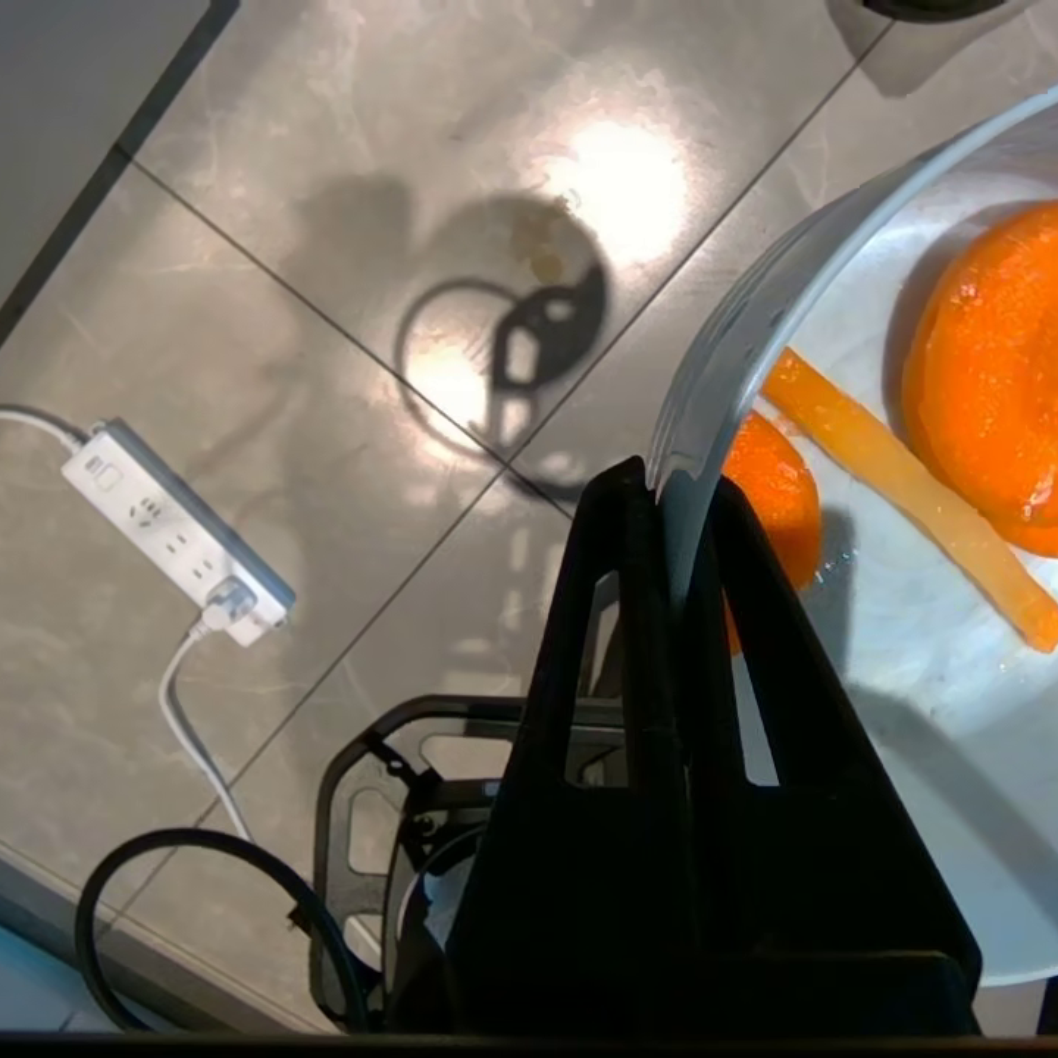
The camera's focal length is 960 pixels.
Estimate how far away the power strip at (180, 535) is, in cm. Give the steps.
True size ≈ 21.0 cm
Endpoints: (87, 443), (273, 627)
Size in pixels = √((273 - 87)² + (627 - 443)²) = 262 px
Depth = focal length × true size / size in pixels = 960 × 21.0 / 262 = 76.9 cm
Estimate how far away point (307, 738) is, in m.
0.898
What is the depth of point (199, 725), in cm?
88.8
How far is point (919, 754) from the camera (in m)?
0.161
